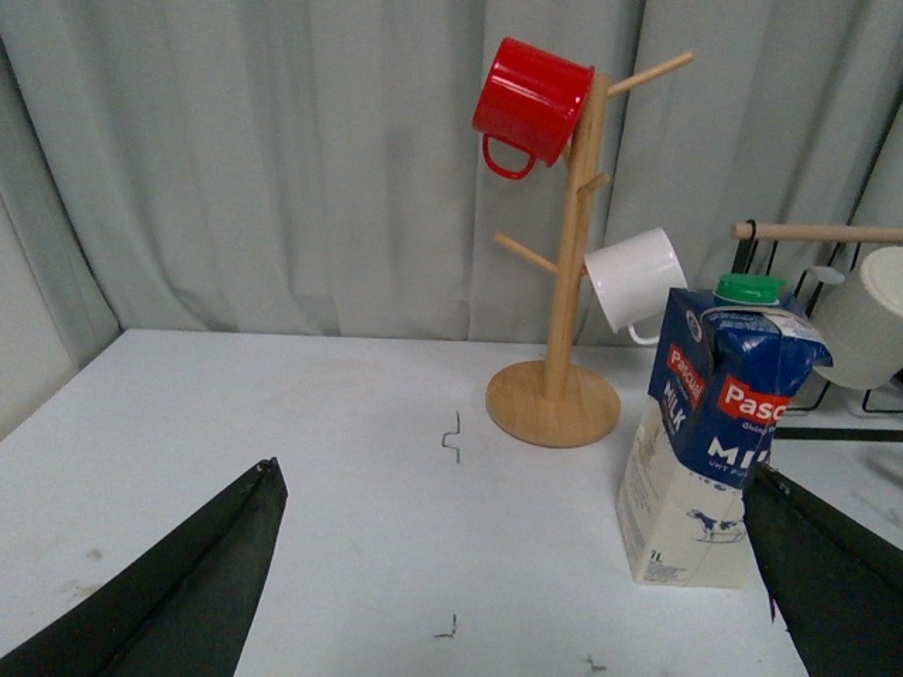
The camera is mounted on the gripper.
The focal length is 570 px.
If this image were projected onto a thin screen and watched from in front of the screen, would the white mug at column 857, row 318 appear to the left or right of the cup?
right

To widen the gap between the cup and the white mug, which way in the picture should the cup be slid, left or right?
left

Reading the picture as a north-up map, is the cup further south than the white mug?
no

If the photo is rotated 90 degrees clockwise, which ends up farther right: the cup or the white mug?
the cup

